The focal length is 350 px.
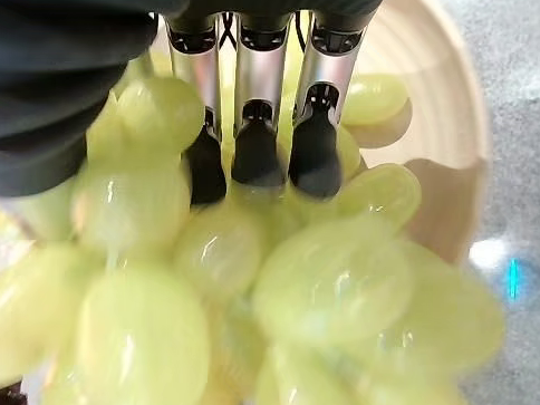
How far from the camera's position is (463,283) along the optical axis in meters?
0.089

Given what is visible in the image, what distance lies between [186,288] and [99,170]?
3.2cm

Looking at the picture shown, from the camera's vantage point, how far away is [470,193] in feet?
0.520

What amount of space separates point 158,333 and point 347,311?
0.039 metres

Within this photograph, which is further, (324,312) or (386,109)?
(386,109)

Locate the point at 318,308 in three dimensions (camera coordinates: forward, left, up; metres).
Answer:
(0.078, -0.010, -0.023)

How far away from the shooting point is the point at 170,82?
0.085m

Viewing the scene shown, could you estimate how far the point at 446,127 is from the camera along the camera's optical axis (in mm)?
168

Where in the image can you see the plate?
[443,143]

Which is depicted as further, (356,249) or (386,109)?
(386,109)

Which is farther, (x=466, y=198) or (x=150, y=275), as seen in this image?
(x=466, y=198)

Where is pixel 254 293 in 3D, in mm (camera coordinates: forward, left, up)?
(86, 4, -22)

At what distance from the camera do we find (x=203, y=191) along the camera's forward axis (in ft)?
0.313

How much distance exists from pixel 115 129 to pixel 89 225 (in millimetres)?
22

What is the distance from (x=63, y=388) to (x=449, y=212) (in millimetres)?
154

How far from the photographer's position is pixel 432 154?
17.3 centimetres

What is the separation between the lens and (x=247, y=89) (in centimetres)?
11.4

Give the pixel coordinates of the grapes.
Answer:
[220, 286]

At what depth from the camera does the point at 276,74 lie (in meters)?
0.112
